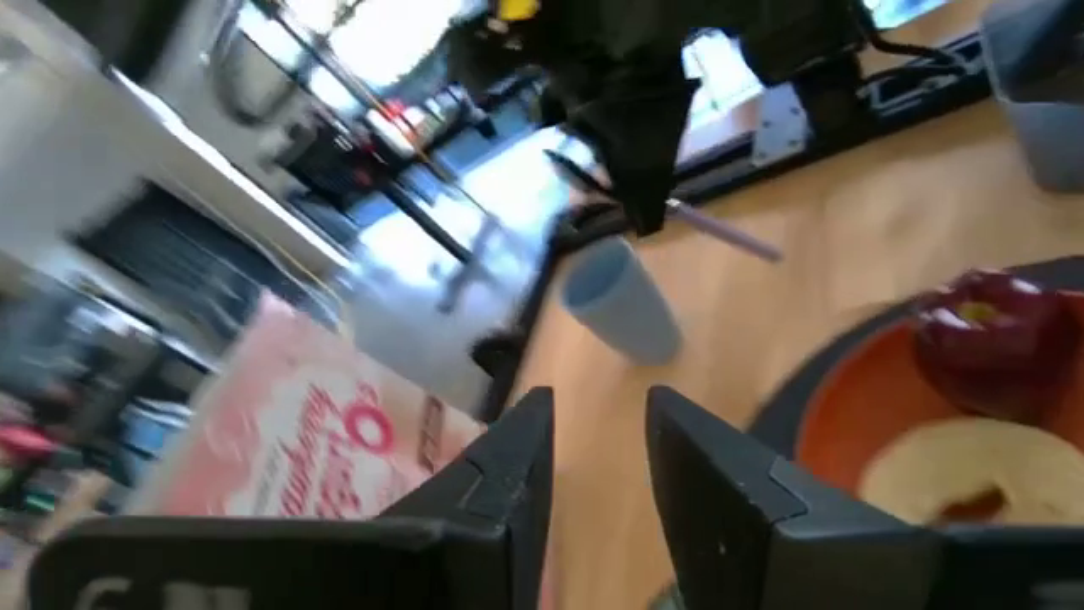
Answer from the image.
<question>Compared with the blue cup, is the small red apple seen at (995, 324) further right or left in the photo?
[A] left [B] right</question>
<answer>B</answer>
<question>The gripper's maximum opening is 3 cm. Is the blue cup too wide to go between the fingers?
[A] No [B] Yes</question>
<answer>B</answer>
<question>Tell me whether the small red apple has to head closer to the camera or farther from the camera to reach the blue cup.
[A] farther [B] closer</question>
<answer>A</answer>
